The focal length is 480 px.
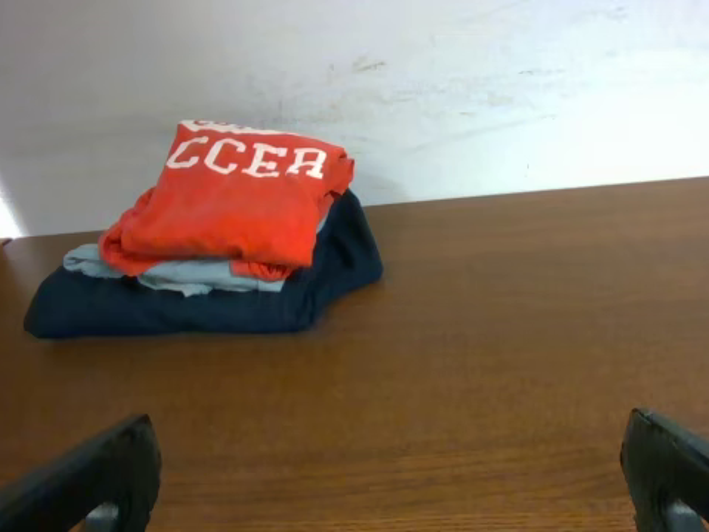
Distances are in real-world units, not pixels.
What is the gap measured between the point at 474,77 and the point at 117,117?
435 mm

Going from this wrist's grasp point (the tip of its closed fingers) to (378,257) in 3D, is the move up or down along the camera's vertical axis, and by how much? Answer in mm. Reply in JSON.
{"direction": "up", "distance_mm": 42}

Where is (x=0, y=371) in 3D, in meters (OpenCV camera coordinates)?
(-0.300, 0.090, 0.432)

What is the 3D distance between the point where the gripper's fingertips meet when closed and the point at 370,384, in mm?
259

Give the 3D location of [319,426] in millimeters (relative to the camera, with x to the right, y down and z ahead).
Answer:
(-22, 106, 321)

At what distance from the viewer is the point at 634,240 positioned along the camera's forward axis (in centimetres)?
46.3

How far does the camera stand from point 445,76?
0.544 metres

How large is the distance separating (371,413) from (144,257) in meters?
0.231

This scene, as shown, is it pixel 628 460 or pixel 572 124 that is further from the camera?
pixel 572 124

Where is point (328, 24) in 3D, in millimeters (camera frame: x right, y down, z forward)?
(-27, -266, 531)

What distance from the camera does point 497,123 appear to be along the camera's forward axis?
565 millimetres

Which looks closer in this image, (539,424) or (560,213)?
(539,424)

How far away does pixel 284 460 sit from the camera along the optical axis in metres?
0.302

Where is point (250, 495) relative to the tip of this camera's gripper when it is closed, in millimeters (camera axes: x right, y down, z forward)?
(-67, 100, 190)

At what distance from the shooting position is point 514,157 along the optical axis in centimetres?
58.3

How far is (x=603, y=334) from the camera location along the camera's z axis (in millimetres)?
354

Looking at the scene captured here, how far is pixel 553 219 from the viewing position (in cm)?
52.6

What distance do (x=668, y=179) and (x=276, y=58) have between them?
503 millimetres

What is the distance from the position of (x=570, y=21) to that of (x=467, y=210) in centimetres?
23.4

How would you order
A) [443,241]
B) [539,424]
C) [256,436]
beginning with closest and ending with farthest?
1. [539,424]
2. [256,436]
3. [443,241]

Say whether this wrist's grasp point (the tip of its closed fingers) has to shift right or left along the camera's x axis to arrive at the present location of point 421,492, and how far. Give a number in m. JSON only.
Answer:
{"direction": "right", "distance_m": 0.031}

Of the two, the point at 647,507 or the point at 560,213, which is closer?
the point at 647,507

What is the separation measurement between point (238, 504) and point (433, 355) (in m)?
0.167

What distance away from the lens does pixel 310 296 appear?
42.0cm

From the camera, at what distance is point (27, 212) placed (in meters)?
0.692

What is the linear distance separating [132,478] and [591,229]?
506 millimetres

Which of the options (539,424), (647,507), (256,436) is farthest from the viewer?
(256,436)
